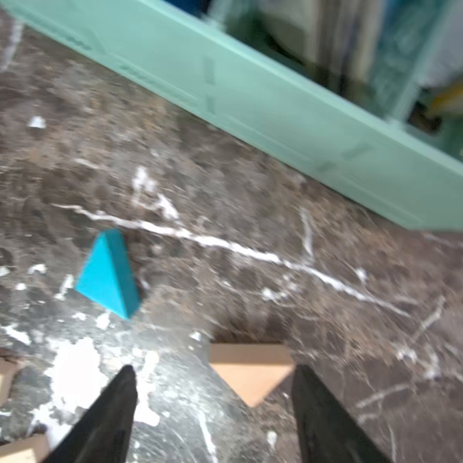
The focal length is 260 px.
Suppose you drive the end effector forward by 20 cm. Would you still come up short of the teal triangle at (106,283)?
no
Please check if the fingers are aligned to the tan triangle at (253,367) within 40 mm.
no
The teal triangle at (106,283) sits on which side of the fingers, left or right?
left
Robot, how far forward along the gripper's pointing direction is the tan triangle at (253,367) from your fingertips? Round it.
5 cm
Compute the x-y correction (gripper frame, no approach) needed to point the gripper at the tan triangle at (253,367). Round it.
3 cm right, then 6 cm down
